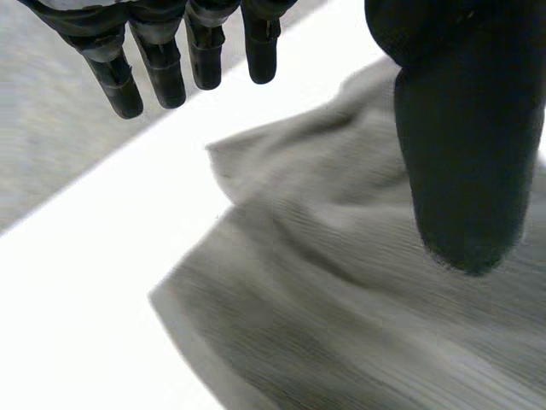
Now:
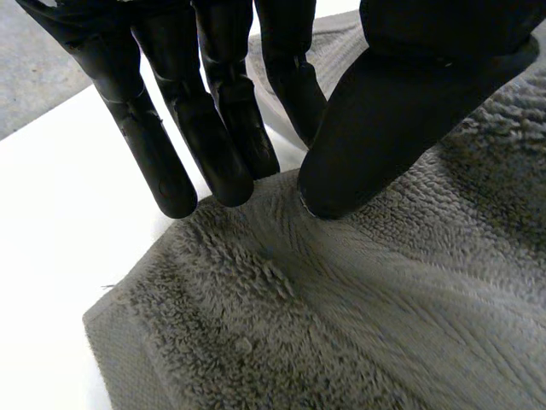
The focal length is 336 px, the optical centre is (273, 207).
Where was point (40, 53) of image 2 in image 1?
[82, 134]
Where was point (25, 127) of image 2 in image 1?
[71, 185]
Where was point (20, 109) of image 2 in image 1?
[67, 173]
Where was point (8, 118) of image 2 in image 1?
[60, 179]
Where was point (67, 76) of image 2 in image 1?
[99, 147]
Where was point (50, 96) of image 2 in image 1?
[88, 161]
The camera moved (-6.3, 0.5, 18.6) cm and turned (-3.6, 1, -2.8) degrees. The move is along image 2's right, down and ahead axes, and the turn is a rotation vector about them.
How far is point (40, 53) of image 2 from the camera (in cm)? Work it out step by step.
Same point in image 1: (82, 134)
Lens distortion: small
Without the rotation = (82, 134) rotated by (3.6, -1, 2.8) degrees = (75, 101)
Parallax in y = 101 - 53 = 48 px
Pixels from centre = 101 - 207 = -106 px
Depth = (focal length * move down - pixels from centre * move ahead) / parallax = (336 * 0.5 - (-106) * 18.6) / 48 = (168 - (-1971.6)) / 48 = 2139.6 / 48 = 44.6 cm
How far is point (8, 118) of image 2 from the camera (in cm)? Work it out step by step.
Same point in image 1: (60, 179)
Lens distortion: small
Without the rotation = (60, 179) rotated by (3.6, -1, 2.8) degrees = (52, 146)
Parallax in x = 52 - 8 = 44 px
Pixels from centre = 52 - 273 = -221 px
Depth = (focal length * move right - pixels from centre * move ahead) / parallax = (336 * (-6.3) - (-221) * 18.6) / 44 = (-2116.8 - (-4110.6)) / 44 = 1993.8 / 44 = 45.3 cm
